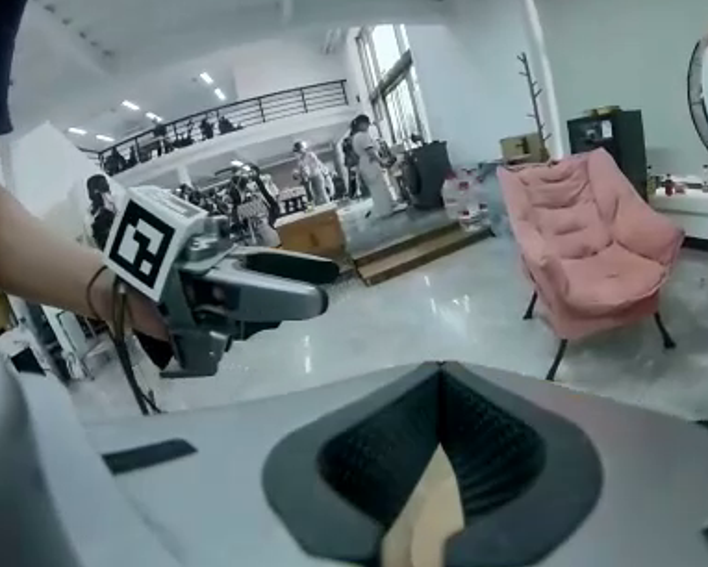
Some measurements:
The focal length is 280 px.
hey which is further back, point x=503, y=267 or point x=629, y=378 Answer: point x=503, y=267
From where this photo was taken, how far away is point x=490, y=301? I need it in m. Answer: around 1.76 m
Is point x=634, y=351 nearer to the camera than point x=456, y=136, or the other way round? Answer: point x=634, y=351
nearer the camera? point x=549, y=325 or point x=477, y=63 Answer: point x=549, y=325
